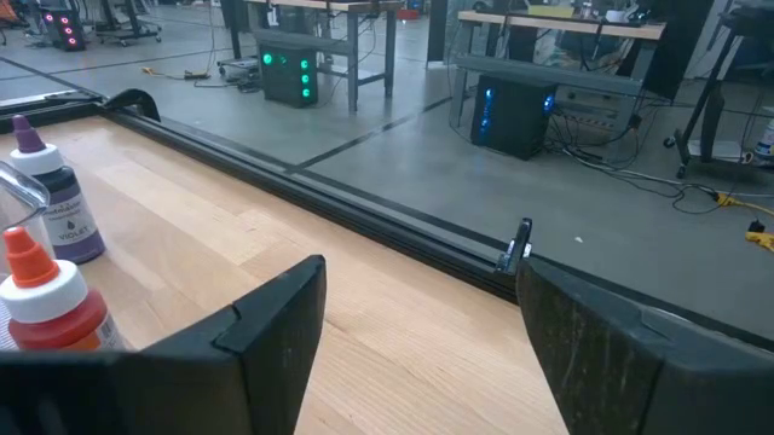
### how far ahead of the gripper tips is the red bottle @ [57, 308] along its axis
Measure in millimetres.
Around 48mm

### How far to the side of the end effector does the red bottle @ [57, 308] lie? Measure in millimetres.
Left 155mm

